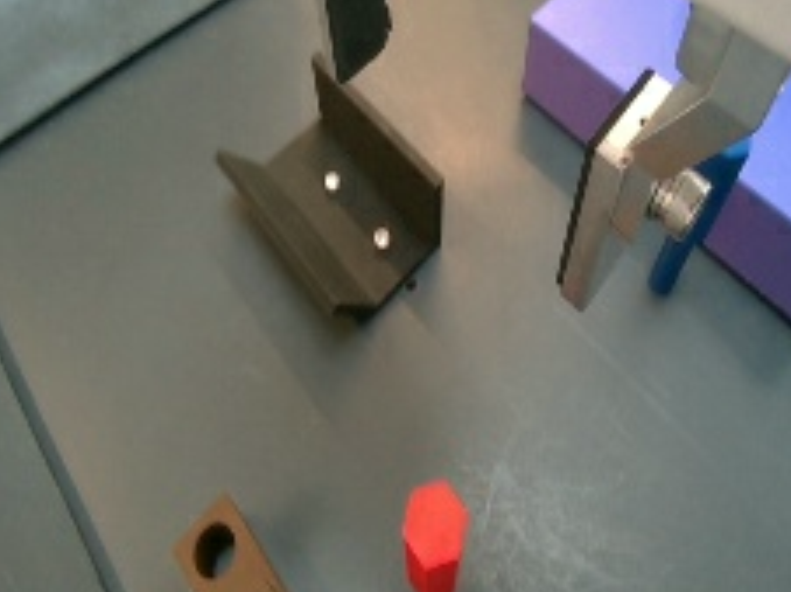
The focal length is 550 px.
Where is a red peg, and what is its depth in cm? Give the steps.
Position in the image: (432, 544)
Edges: (404, 551), (463, 551)
Size in the image = 463 - 404 = 59 px
Physical size: about 2.1 cm
Distance = focal length * physical size / size in the image = 550 * 2.1 / 59 = 19.6 cm
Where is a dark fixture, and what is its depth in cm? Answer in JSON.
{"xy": [337, 208], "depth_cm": 36.4}
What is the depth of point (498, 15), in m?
0.461
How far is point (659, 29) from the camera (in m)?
0.372
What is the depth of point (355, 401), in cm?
31.4
